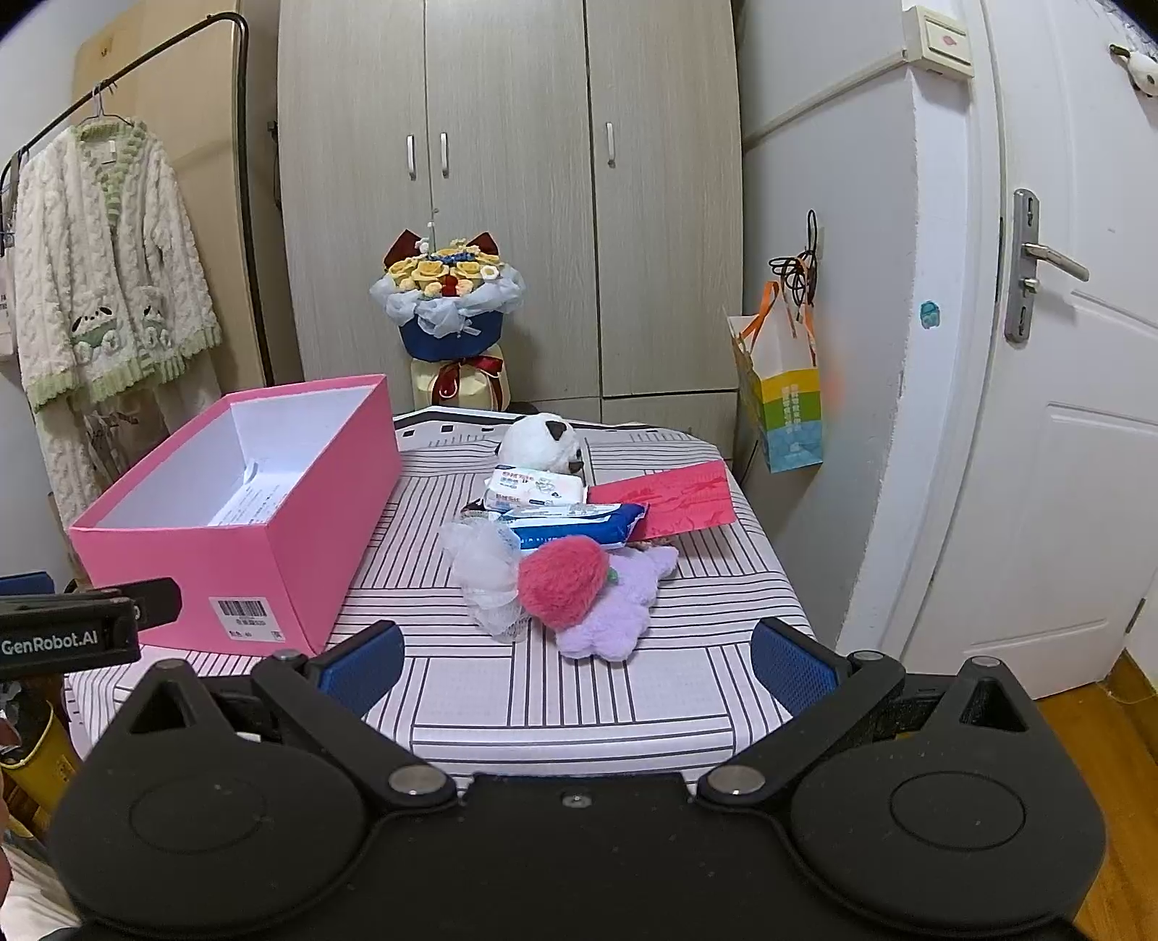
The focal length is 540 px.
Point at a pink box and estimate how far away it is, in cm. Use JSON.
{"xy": [307, 504], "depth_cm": 33.0}
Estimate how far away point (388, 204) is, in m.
0.994
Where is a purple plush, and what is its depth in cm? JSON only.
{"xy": [616, 619], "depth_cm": 32.8}
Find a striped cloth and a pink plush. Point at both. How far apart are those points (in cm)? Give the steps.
Striped cloth: pixel (472, 703), depth ≈ 30.3 cm
Pink plush: pixel (564, 573), depth ≈ 31.7 cm
Difference in the image plane ≈ 9.6 cm
Depth difference = 31.7 − 30.3 = 1.4 cm
Distance = √(difference in the image plane² + depth difference²) = √(9.6² + 1.4²) = 9.7 cm
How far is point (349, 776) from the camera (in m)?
0.057
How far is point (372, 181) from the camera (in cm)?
96.4
